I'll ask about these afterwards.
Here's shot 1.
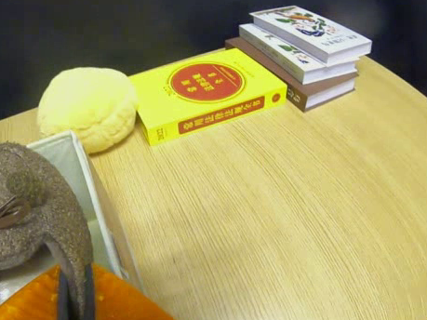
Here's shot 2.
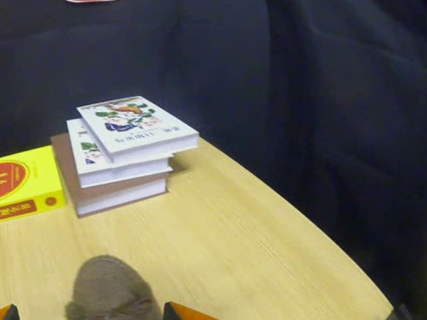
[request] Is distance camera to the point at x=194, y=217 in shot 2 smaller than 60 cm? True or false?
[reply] True.
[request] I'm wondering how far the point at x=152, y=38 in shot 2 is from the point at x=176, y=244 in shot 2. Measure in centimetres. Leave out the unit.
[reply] 57.6
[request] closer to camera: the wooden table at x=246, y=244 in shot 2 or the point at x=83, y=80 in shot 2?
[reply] wooden table at x=246, y=244 in shot 2
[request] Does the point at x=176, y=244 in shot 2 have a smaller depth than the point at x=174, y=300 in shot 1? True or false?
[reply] False.
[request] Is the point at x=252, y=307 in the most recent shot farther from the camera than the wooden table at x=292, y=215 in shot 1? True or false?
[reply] False.
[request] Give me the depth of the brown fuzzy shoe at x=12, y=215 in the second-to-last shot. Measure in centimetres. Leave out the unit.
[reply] 12.4
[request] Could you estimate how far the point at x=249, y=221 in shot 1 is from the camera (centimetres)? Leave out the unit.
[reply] 37.2
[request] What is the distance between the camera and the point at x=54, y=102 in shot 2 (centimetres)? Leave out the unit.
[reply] 57.8
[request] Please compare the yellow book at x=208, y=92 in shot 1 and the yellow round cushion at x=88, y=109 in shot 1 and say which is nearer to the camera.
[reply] yellow round cushion
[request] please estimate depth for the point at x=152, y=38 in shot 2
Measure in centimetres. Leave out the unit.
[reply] 65.3
